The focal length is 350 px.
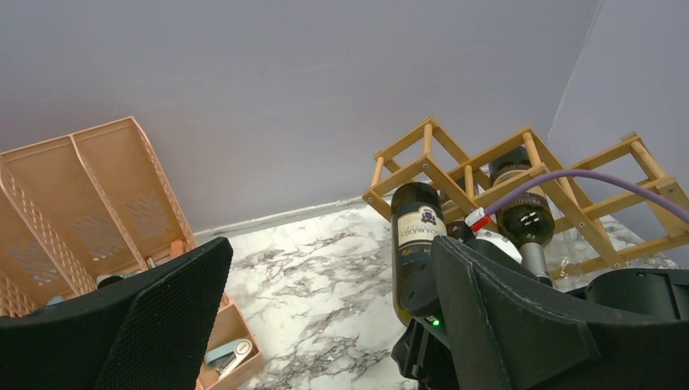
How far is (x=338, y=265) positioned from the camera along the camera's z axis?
0.646m

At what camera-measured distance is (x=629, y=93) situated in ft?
2.275

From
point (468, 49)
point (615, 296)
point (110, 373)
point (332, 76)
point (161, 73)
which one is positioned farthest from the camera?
point (468, 49)

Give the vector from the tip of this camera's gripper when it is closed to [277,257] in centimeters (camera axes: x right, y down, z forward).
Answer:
(-12.5, 9.1, 51.4)

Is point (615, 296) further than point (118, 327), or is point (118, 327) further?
point (615, 296)

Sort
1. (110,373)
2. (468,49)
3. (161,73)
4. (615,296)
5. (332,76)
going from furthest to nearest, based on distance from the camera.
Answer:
(468,49), (332,76), (161,73), (615,296), (110,373)

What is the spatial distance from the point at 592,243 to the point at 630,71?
0.411 metres

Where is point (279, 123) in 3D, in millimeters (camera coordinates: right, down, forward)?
(-122, -136, 635)

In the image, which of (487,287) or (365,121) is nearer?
(487,287)

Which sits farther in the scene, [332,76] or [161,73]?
[332,76]

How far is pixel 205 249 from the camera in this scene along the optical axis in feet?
0.408

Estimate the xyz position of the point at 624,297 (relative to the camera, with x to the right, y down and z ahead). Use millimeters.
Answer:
(154, 55, 193)

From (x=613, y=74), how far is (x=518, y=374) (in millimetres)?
864

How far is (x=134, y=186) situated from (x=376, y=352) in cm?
46.4

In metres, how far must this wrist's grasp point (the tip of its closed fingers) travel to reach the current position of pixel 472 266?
0.062

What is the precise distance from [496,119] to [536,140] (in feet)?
0.893

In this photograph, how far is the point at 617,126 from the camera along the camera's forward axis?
0.729 m

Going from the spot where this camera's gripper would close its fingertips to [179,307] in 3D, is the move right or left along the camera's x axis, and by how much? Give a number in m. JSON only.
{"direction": "left", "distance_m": 0.042}

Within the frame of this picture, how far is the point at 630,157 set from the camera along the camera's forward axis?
28.37 inches

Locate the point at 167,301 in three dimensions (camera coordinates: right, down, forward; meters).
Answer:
(-0.050, 0.028, 0.096)

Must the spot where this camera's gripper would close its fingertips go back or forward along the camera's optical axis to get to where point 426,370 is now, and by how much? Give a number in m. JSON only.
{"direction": "forward", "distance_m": 0.160}

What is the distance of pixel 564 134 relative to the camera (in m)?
0.859

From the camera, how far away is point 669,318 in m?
0.175

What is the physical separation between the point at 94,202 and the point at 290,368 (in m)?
0.391

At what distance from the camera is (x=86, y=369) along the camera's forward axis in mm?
66

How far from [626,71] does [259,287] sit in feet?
2.688

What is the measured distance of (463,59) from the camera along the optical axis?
67.7cm
